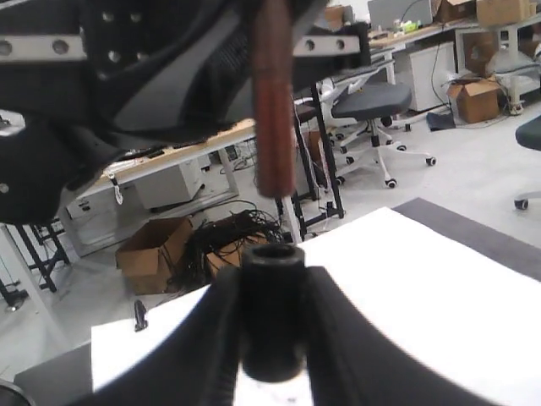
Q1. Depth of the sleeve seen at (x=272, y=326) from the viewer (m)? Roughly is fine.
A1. 0.1 m

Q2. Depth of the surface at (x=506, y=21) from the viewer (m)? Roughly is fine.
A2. 2.7 m

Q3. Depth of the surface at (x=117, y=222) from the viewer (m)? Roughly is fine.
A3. 3.0 m

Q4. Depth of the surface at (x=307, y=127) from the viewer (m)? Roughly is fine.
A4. 2.5 m

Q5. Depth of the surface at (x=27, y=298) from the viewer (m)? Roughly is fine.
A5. 2.4 m

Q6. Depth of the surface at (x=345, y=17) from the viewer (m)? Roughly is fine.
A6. 3.7 m

